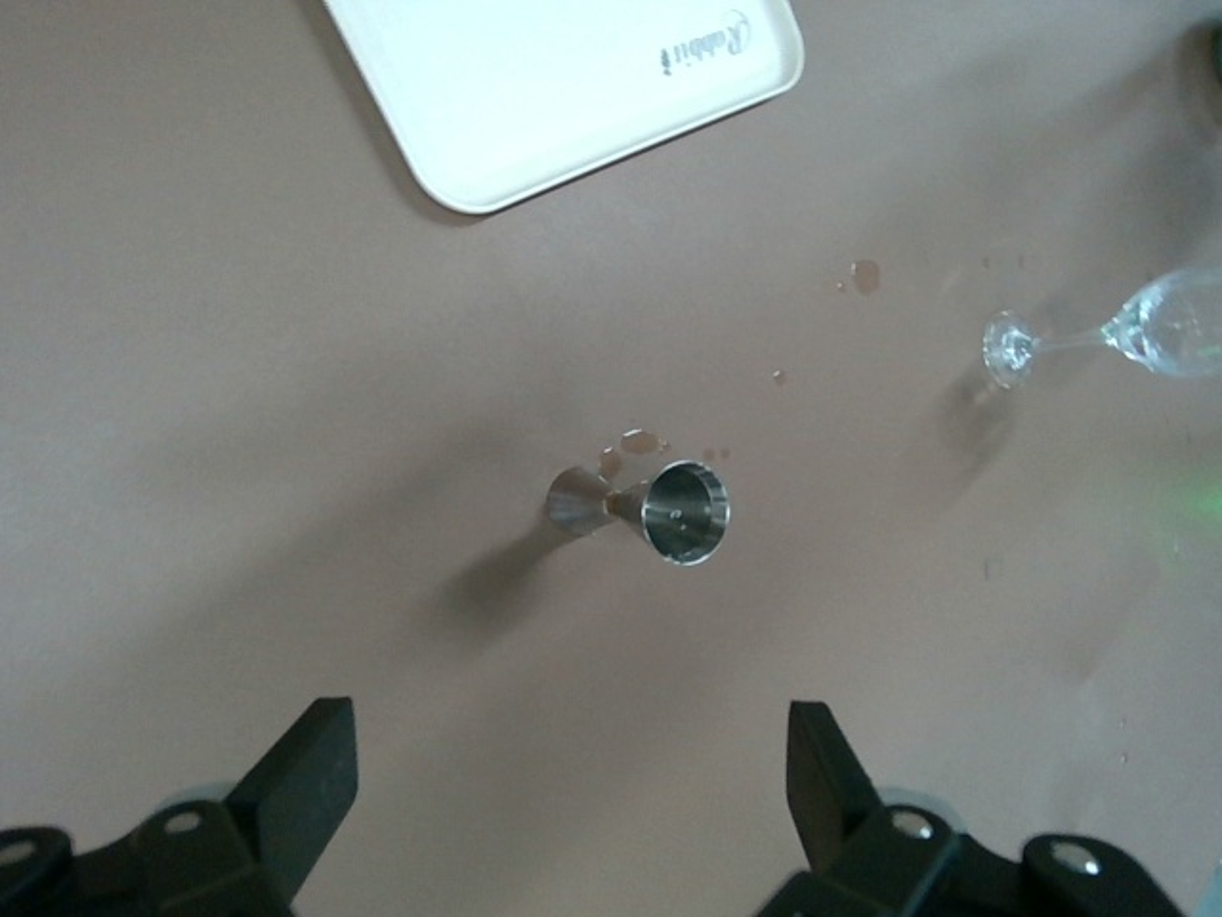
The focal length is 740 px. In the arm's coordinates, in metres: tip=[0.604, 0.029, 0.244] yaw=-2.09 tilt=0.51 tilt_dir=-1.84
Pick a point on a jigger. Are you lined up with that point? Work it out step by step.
Jigger: at (678, 512)
Where the gripper would land: (371, 609)
Offset right in the image ≈ 0.127 m
Offset up in the image ≈ 0.046 m
Image right, in the arm's axes = (cos(yaw), sin(yaw)) = (cos(-2.09), sin(-2.09)) = (-0.496, -0.868)
Image up, in the arm's axes = (-sin(yaw), cos(yaw)) = (0.868, -0.496)
Move = offset right × image right + offset up × image up = 0.127 × (-0.496, -0.868) + 0.046 × (0.868, -0.496) = (-0.023, -0.133) m
Target = tip + move = (0.604, 0.029) + (-0.023, -0.133) = (0.581, -0.104) m
Distance to move = √((-0.023)² + (-0.133)²) = 0.135 m
Lined up (within 0.02 m)? 0.135 ≥ 0.02, so no
